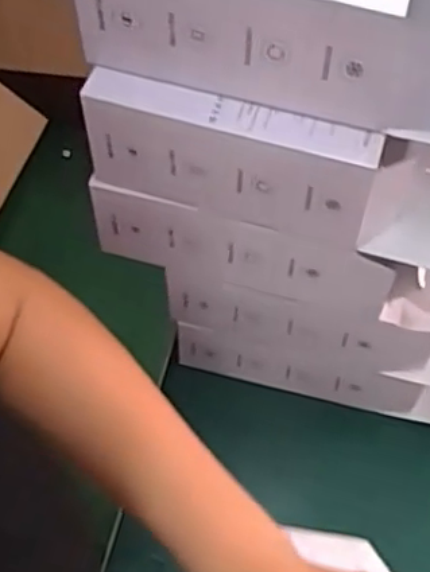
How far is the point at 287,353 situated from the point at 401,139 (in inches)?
8.60

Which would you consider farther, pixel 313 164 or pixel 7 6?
pixel 7 6

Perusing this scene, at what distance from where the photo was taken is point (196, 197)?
0.447m

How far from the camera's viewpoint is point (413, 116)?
38.1cm

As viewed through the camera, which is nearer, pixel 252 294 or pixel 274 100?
pixel 274 100

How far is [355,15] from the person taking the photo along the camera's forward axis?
345 mm

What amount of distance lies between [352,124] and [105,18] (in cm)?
13.6

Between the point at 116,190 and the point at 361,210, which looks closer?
the point at 361,210

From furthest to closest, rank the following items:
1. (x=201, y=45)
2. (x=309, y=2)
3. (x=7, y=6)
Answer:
(x=7, y=6) > (x=201, y=45) > (x=309, y=2)

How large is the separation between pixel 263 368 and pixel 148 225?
0.562 ft

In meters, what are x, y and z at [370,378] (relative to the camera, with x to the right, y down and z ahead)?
(0.117, 0.070, 0.569)

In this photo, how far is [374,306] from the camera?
19.02 inches

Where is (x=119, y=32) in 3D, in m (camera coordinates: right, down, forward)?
(-0.048, -0.129, 0.395)

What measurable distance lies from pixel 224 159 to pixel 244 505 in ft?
0.590

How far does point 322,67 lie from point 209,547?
0.768 ft

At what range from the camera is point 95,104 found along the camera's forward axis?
0.415 m

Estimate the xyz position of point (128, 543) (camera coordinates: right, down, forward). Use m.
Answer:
(-0.062, 0.187, 0.554)

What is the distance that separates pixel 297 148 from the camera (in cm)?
39.2

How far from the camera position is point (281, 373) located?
60.0 cm

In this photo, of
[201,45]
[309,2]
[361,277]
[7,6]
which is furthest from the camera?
[7,6]

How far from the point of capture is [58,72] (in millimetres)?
1523

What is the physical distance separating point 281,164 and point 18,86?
1196mm

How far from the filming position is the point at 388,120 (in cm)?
38.6
